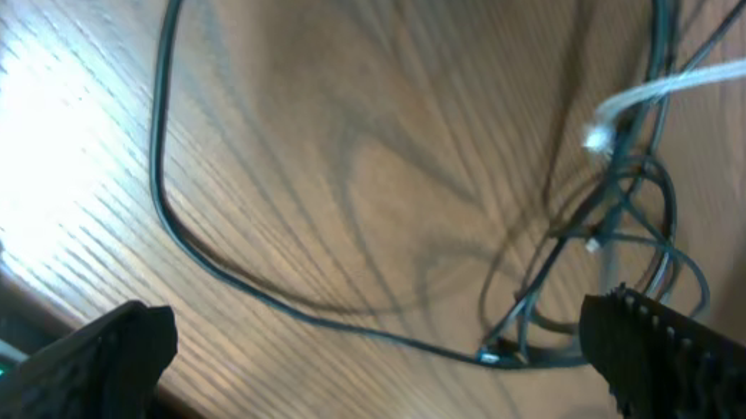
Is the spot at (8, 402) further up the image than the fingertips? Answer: No.
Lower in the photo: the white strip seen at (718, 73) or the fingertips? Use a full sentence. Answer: The fingertips are lower in the photo.
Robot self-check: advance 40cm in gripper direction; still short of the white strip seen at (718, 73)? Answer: no
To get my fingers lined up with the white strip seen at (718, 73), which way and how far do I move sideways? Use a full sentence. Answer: The lateral shift required before the jaws line up with the white strip seen at (718, 73) is 23.2cm right.
